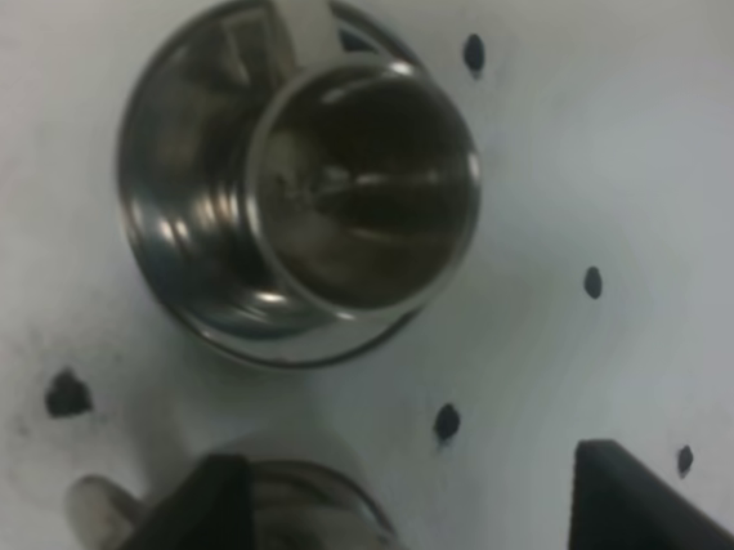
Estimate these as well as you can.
In terms of depth, which comes first from the camera: the teapot seen at (316, 535) or the surface at (631, 1)? Format: JSON
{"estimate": "teapot seen at (316, 535)"}
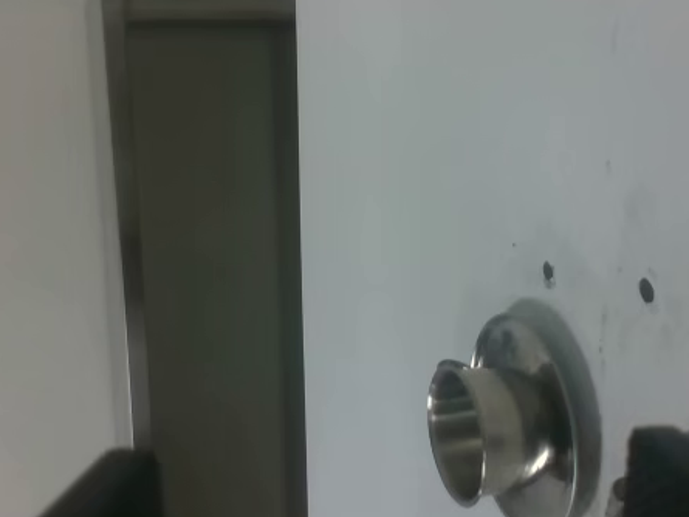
In terms of depth, which comes first from the camera: the surface at (637, 418) or the teacup seen at (476, 431)? Format: JSON
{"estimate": "surface at (637, 418)"}
